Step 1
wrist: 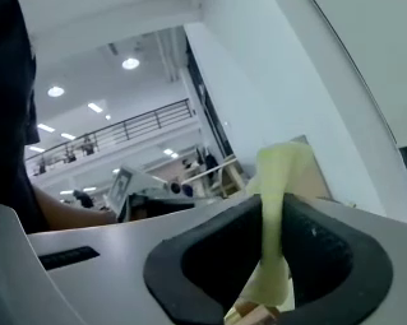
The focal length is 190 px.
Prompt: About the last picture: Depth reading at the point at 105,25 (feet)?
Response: 5.9 ft

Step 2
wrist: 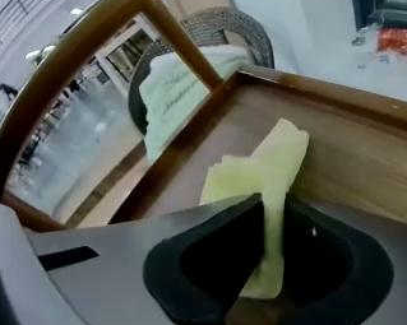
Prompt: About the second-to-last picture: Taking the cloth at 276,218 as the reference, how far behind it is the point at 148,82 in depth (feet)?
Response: 20.3 ft

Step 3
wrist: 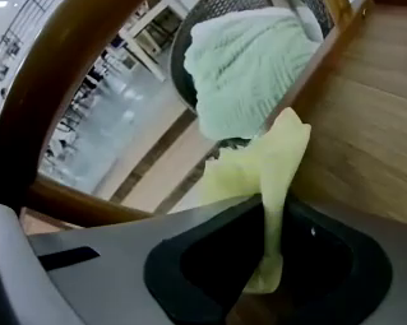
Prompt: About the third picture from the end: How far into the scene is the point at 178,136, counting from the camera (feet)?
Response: 23.2 ft

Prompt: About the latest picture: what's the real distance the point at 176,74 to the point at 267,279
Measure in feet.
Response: 2.1 ft

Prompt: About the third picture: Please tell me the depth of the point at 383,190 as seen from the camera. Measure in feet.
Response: 0.2 ft

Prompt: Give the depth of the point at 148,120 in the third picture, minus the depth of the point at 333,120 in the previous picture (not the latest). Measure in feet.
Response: 4.8 ft

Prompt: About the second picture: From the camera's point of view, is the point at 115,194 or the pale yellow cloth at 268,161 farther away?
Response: the point at 115,194

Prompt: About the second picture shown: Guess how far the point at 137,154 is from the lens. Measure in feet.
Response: 4.6 ft

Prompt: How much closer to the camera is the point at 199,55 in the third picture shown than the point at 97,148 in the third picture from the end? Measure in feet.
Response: 21.8 ft

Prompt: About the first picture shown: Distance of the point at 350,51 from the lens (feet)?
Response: 1.9 ft

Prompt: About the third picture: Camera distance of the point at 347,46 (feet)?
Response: 0.3 ft

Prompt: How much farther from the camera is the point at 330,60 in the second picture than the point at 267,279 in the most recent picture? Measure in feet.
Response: 1.2 ft

